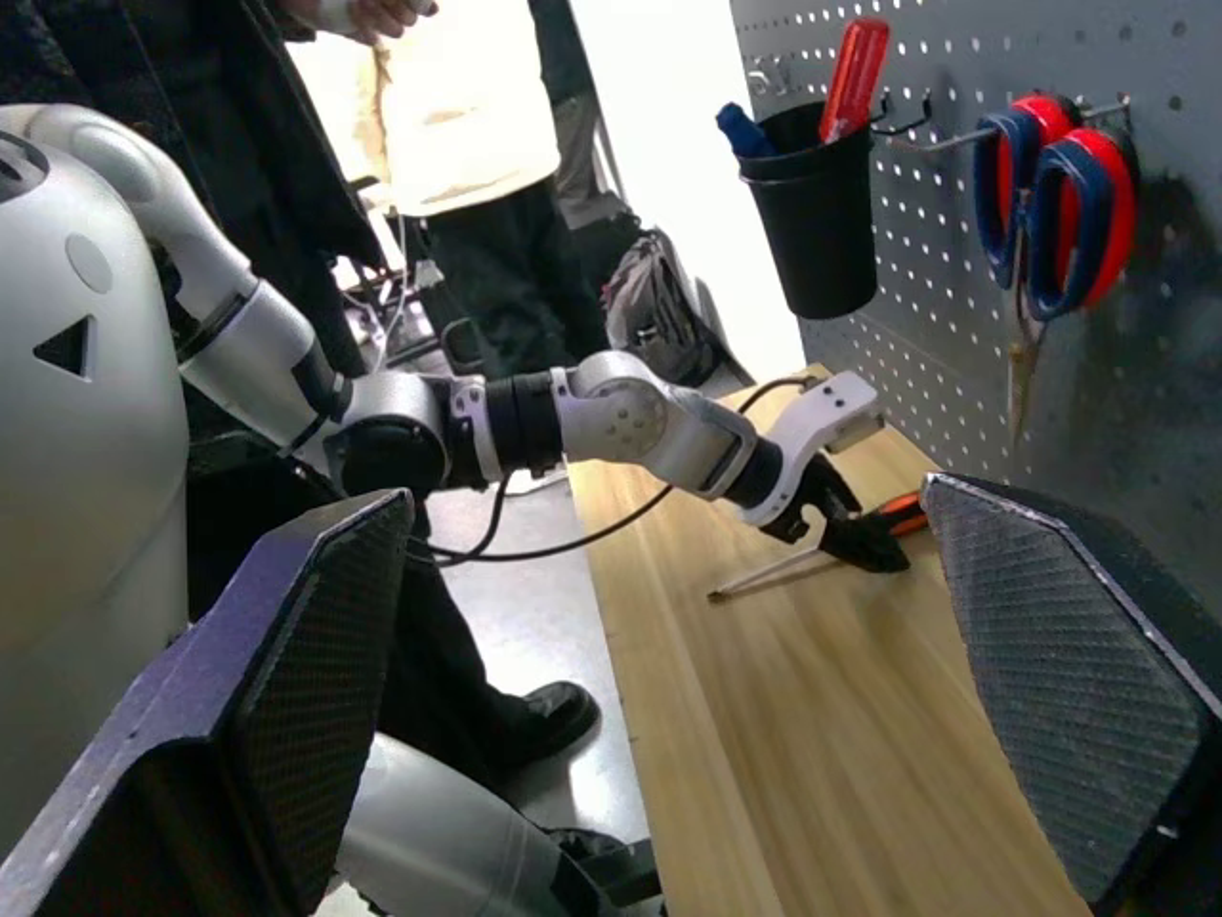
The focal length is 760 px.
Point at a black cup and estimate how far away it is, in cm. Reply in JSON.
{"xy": [812, 190], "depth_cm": 42.7}
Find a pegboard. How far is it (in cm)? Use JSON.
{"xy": [1121, 438], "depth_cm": 37.3}
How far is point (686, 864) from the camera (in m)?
0.380
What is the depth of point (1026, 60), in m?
0.340
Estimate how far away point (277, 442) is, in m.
0.407
